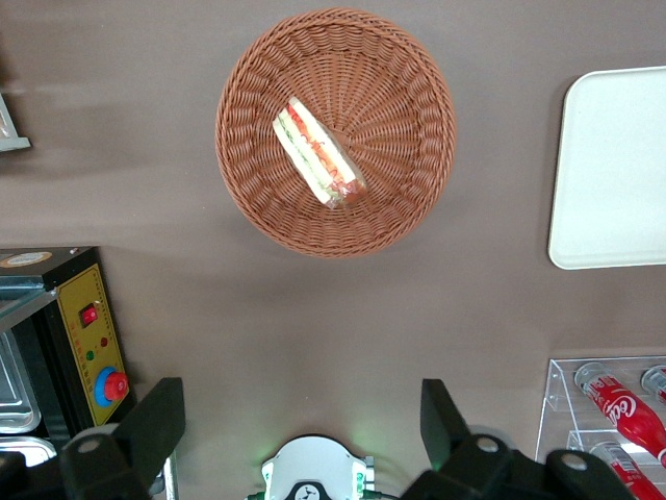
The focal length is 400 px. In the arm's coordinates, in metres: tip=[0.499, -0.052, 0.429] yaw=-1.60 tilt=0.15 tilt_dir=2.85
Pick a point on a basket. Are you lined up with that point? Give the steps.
Basket: at (402, 204)
Going straight down, the gripper lands at: (336, 201)
Gap right in the picture ~ 0.088 m
Gap up in the picture ~ 0.001 m
Picture right, in the arm's axes = (cos(yaw), sin(yaw)) = (cos(-1.60), sin(-1.60)) = (-0.029, -1.000)
Picture up, in the arm's axes = (-sin(yaw), cos(yaw)) = (1.000, -0.029)
Move = gap right * picture right + gap up * picture up = 0.088 * (-0.029, -1.000) + 0.001 * (1.000, -0.029) = (-0.002, -0.088) m
New position = tip + move = (0.499, -0.052) + (-0.002, -0.088) = (0.497, -0.140) m
Distance to move = sqrt((-0.002)**2 + (-0.088)**2) = 0.088 m
Lined up (within 0.02 m)? 0.088 >= 0.02, so no
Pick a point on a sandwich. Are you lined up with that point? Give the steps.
Sandwich: at (317, 154)
Going straight down, the gripper lands at: (336, 201)
Gap right in the picture ~ -0.017 m
Gap up in the picture ~ 0.071 m
Picture right, in the arm's axes = (cos(yaw), sin(yaw)) = (cos(-1.60), sin(-1.60)) = (-0.029, -1.000)
Picture up, in the arm's axes = (-sin(yaw), cos(yaw)) = (1.000, -0.029)
Move = gap right * picture right + gap up * picture up = -0.017 * (-0.029, -1.000) + 0.071 * (1.000, -0.029) = (0.071, 0.015) m
New position = tip + move = (0.499, -0.052) + (0.071, 0.015) = (0.570, -0.037) m
Distance to move = sqrt(0.071**2 + 0.015**2) = 0.073 m
Lined up (within 0.02 m)? 0.073 >= 0.02, so no
